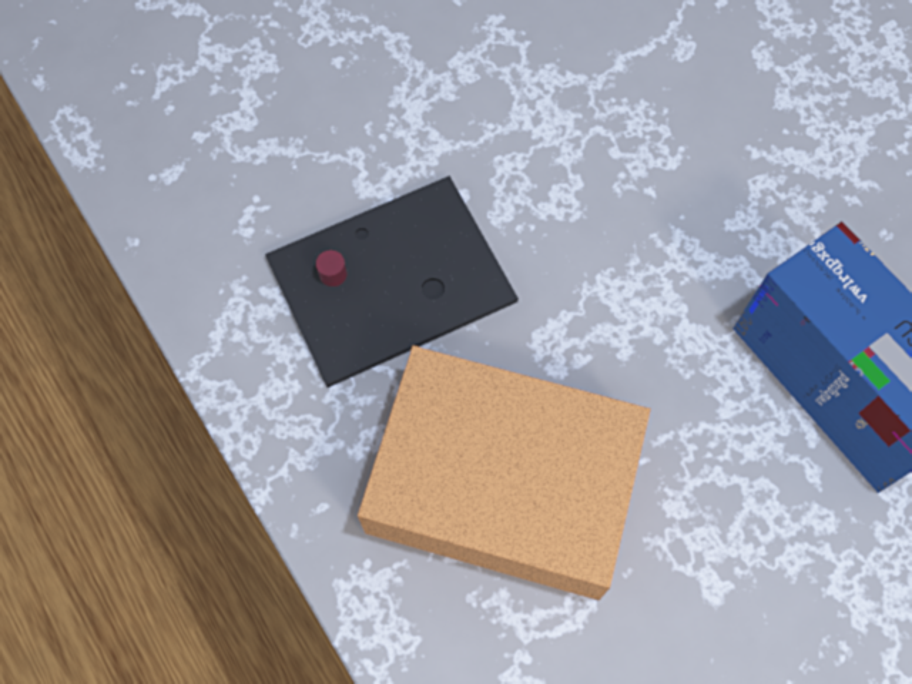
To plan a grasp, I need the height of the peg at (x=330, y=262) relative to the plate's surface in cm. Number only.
2.3
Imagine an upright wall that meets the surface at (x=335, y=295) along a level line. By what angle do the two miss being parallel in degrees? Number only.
90
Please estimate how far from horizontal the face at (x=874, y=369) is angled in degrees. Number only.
0
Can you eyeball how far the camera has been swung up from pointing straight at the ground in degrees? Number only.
22
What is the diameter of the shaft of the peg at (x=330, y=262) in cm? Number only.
2.4
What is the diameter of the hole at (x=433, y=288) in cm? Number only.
2.1
